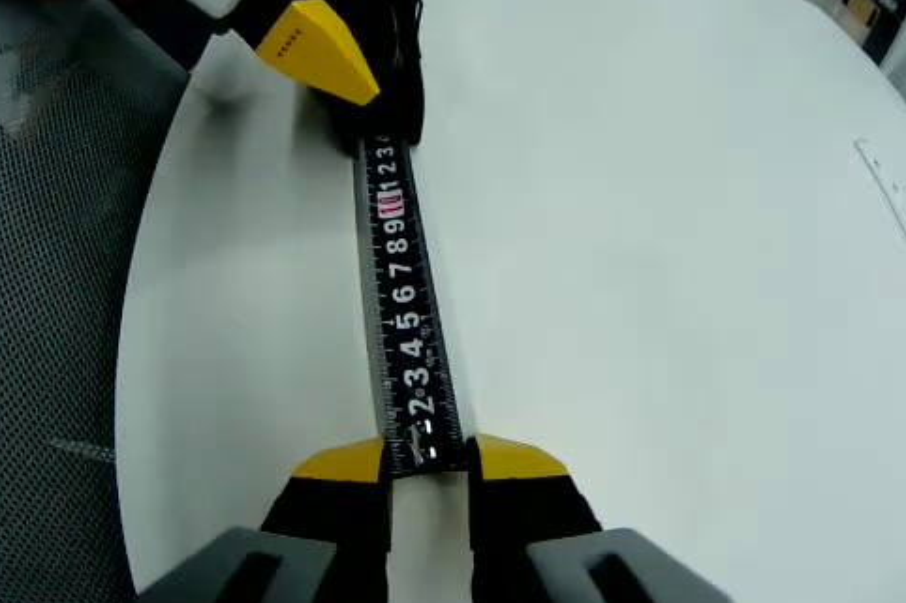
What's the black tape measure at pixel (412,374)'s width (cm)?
2.4 centimeters.
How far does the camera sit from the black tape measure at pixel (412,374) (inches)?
4.9 inches.
